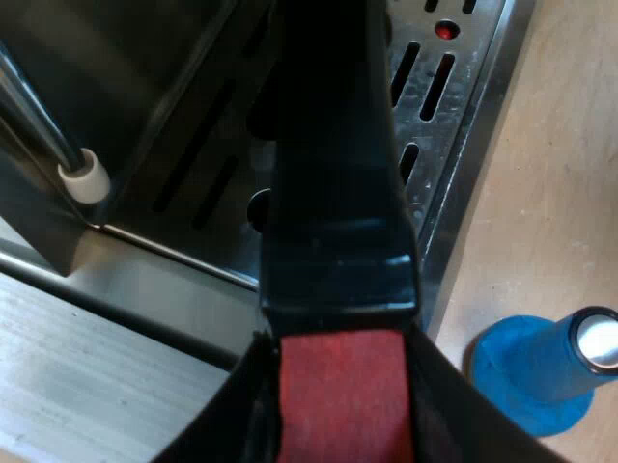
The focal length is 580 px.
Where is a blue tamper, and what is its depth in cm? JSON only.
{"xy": [541, 370], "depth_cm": 21.4}
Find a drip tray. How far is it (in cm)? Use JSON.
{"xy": [455, 87], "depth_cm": 24.6}
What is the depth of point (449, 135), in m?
0.236
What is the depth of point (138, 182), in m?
0.219
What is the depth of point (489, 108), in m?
0.246
